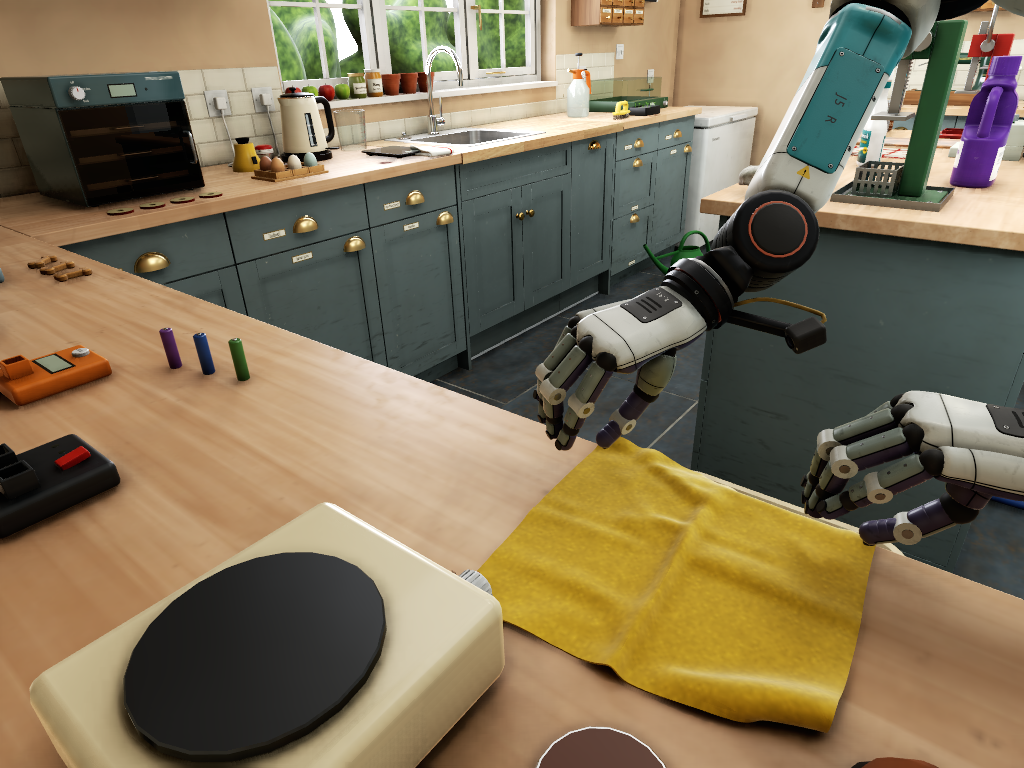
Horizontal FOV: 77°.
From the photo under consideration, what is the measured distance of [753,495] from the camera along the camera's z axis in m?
1.564

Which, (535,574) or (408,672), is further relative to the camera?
(535,574)

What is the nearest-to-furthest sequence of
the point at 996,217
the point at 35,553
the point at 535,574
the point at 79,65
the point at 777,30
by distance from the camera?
1. the point at 535,574
2. the point at 35,553
3. the point at 996,217
4. the point at 79,65
5. the point at 777,30

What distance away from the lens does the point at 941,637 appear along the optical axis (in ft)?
1.310

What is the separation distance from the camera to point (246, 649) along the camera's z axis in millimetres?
318

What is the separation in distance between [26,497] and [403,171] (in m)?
1.878

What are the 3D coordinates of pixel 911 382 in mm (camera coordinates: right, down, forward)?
(899, -3, 1457)

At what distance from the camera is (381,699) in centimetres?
29.9

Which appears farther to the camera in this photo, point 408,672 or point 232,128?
point 232,128

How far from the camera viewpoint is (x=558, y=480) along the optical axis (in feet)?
1.827

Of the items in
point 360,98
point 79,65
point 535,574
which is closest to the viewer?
point 535,574

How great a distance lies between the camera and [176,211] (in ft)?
5.433

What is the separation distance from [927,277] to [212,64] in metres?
2.260

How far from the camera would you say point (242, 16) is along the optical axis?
2.256 meters

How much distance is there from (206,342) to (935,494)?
5.178 ft

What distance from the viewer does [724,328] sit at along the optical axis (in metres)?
1.689

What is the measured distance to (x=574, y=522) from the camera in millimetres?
503

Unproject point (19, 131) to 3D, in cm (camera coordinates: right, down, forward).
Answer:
(-133.7, -68.5, 175.7)

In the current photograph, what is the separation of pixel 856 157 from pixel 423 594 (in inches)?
86.65

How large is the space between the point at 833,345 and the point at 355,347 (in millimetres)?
1528

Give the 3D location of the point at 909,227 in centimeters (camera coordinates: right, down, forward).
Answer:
(81.1, -31.9, 132.1)

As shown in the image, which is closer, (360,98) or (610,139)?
(360,98)

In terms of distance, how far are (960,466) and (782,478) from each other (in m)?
1.485
